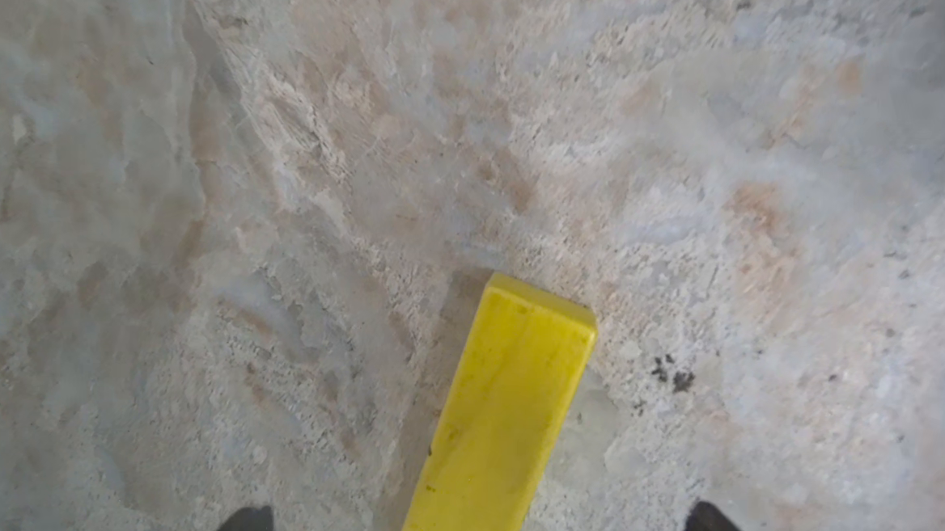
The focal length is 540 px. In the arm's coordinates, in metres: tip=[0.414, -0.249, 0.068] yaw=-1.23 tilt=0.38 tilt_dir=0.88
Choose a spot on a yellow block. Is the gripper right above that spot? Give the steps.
Yellow block: pixel (536, 333)
Spot straight below the gripper: (508, 418)
Error right in the picture: about 0.006 m
Error up in the picture: about 0.020 m
Picture right, in the arm's axes = (cos(yaw), sin(yaw)) = (cos(-1.23), sin(-1.23)) = (0.334, -0.942)
Picture up, in the arm's axes = (-sin(yaw), cos(yaw)) = (0.942, 0.334)
Move = error right * picture right + error up * picture up = 0.006 * (0.334, -0.942) + 0.020 * (0.942, 0.334) = (0.021, 0.001) m
Target = tip + move = (0.414, -0.249) + (0.021, 0.001) = (0.435, -0.248) m
Distance to move = sqrt(0.021^2 + 0.001^2) = 0.021 m
Lined up (within 0.02 m)? 0.021 >= 0.02, so no
